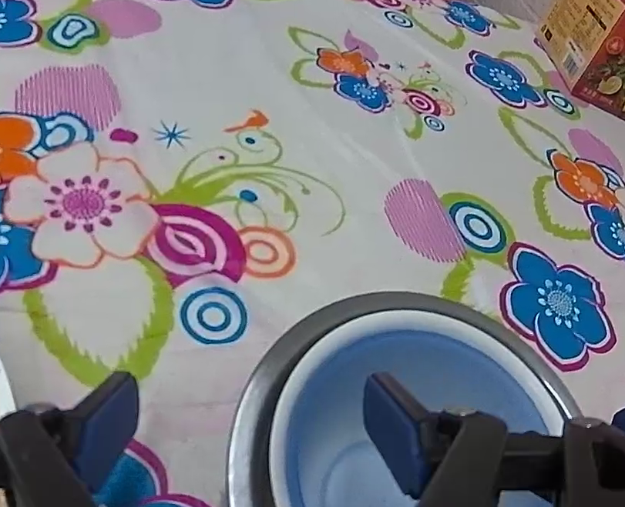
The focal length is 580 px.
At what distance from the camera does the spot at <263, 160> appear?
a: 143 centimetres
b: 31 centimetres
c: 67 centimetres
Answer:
b
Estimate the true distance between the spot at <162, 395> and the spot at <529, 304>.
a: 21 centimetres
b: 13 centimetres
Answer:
a
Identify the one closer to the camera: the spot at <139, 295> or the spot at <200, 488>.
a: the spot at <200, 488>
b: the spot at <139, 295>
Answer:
a
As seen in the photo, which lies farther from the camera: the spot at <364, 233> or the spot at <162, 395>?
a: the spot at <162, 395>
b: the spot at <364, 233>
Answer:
b
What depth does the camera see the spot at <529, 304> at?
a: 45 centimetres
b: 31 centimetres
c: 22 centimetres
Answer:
b
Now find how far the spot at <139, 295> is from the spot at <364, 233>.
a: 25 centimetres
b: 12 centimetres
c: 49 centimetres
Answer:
b
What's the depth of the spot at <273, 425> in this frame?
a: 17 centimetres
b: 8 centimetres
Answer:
a
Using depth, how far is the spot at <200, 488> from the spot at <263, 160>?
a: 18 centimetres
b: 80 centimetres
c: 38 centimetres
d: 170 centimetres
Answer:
a
